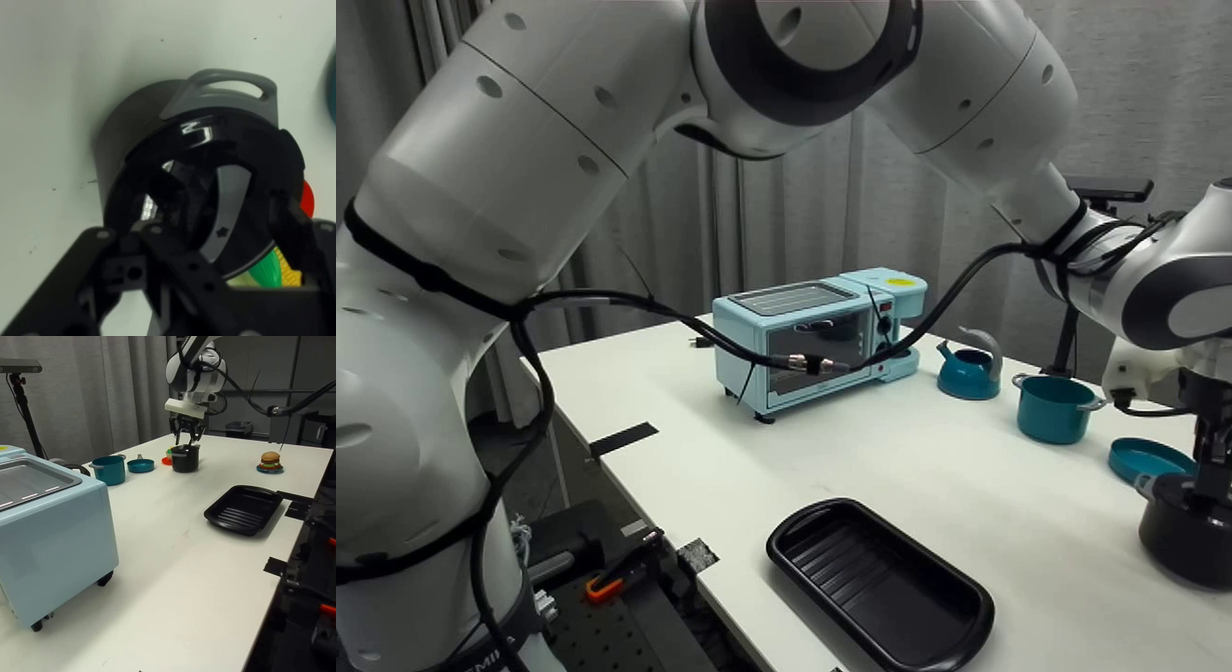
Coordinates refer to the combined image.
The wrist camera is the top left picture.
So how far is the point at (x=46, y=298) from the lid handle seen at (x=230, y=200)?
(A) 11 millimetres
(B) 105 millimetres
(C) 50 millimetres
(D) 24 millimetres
B
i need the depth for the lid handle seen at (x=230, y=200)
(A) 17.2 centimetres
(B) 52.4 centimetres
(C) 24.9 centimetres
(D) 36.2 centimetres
A
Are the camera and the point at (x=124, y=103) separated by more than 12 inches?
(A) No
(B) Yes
A
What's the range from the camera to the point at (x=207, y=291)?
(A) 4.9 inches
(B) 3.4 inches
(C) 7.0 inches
B
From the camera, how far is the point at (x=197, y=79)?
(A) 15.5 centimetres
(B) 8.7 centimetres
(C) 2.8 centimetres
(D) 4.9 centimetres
A
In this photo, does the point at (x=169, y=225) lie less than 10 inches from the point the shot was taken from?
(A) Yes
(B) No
A
